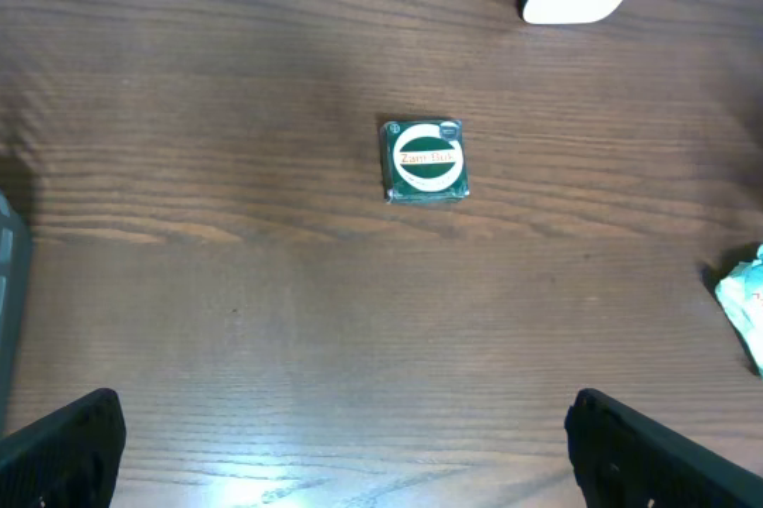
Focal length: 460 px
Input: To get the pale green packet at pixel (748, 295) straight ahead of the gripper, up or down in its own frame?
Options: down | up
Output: down
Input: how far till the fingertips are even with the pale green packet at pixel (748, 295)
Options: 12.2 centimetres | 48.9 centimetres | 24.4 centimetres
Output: 24.4 centimetres
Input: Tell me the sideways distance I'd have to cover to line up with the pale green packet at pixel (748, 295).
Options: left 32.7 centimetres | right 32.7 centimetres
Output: right 32.7 centimetres
